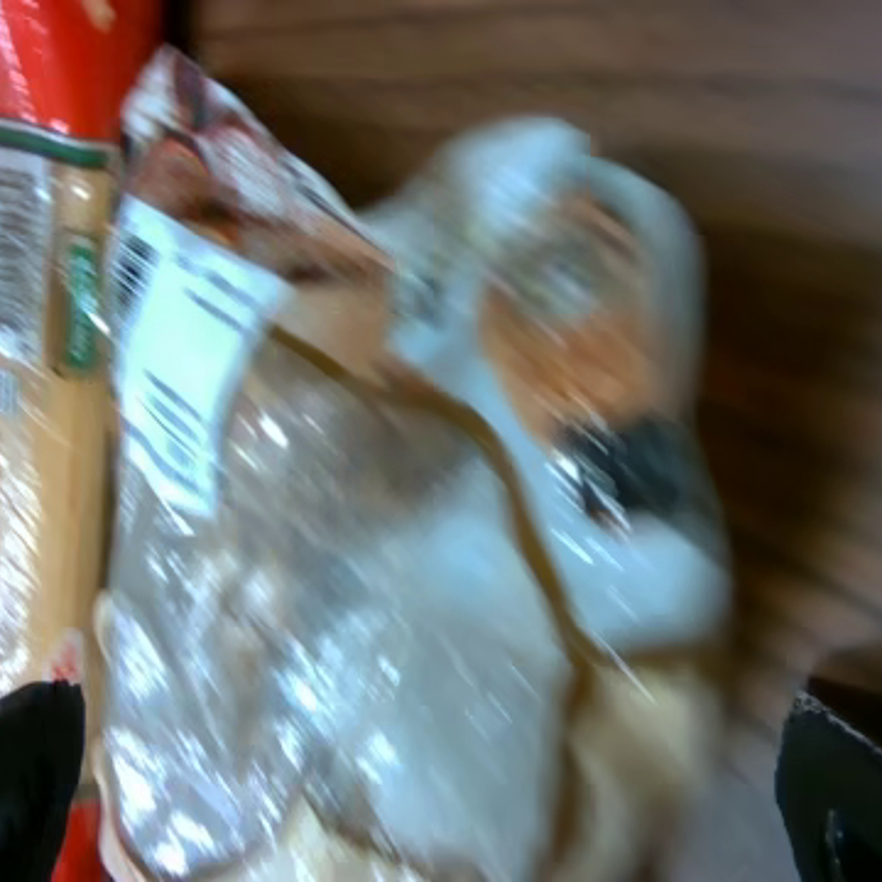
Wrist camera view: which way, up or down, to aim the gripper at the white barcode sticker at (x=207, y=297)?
Up.
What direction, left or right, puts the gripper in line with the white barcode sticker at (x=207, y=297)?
Left.
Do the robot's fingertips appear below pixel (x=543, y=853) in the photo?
No.
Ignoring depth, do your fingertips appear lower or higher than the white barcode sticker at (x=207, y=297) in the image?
Lower.
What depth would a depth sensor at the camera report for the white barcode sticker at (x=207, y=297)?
0.121 m.
